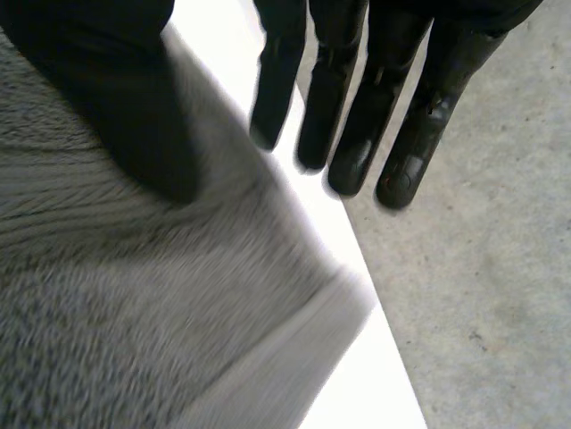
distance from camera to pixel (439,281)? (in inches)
19.5 inches
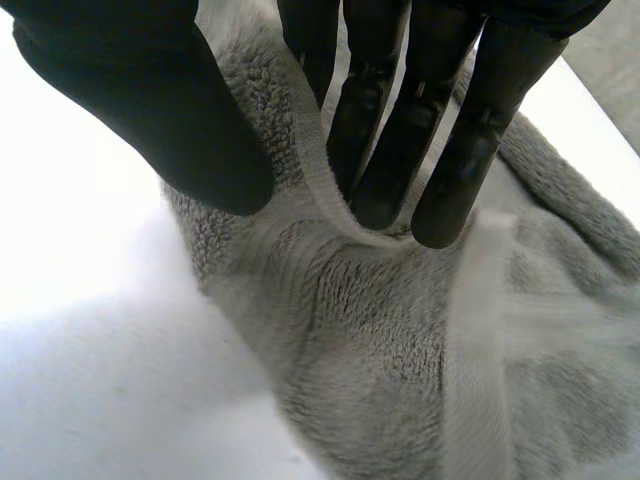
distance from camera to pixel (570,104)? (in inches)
19.2 inches
